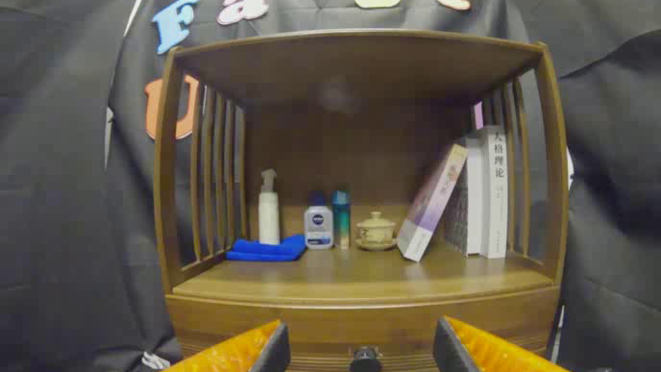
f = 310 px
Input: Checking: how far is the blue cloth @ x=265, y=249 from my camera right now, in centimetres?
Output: Approximately 55.8 cm.
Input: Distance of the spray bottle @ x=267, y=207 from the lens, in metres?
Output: 0.653 m.
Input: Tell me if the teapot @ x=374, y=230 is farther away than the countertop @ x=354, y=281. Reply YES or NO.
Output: YES
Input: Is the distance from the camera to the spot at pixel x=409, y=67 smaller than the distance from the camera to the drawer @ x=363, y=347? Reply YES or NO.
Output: NO
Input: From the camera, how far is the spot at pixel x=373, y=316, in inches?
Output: The spot at pixel x=373, y=316 sits about 13.1 in away.
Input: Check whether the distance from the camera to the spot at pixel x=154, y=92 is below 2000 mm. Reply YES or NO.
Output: YES
